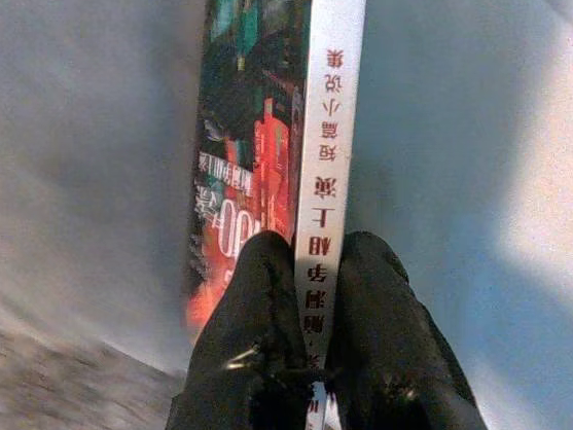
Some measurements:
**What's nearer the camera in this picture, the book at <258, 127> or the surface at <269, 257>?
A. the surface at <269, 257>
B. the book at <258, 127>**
A. the surface at <269, 257>

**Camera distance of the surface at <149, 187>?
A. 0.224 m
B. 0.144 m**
A. 0.224 m

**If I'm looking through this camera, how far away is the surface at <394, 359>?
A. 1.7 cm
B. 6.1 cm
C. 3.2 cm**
B. 6.1 cm

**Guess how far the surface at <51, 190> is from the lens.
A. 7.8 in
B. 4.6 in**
A. 7.8 in

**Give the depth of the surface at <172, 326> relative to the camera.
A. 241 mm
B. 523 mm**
A. 241 mm

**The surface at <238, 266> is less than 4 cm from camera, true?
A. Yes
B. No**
B. No

